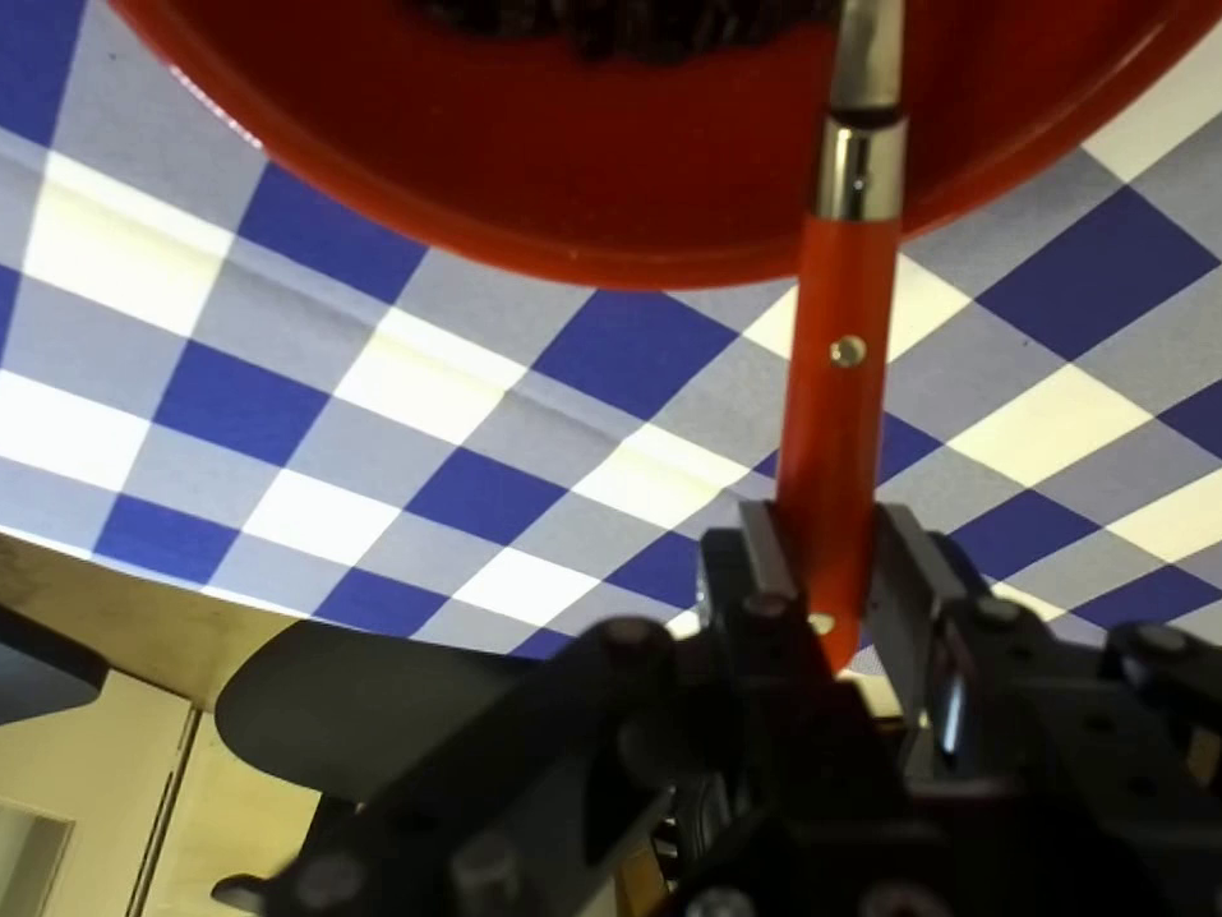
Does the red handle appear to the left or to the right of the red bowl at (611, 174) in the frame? Right
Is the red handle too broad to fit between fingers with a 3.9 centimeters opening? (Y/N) N
